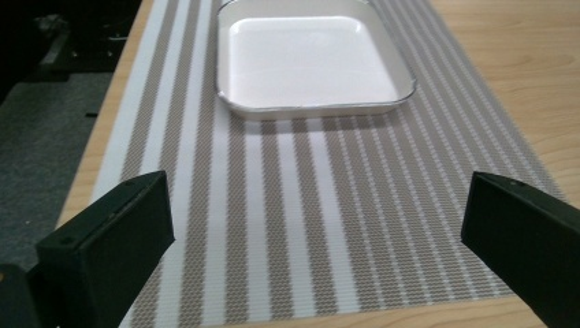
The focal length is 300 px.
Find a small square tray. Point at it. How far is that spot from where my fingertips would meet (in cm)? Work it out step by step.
Where the fingertips would meet: at (315, 183), depth ≈ 11.4 cm
Small square tray: at (312, 64), depth ≈ 25.7 cm
Ahead = object depth - fingertip depth = 25.7 - 11.4 = 14.3 cm
Right of the fingertips ≈ 1.0 cm
Down from the fingertips ≈ -9.4 cm
Straight-line distance = √(ahead² + right² + down²) = √(14.3² + 1.0² + (-9.4)²) = 17.1 cm
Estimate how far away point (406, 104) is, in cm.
23.5
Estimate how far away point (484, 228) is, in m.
0.078
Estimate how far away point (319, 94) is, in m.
0.237
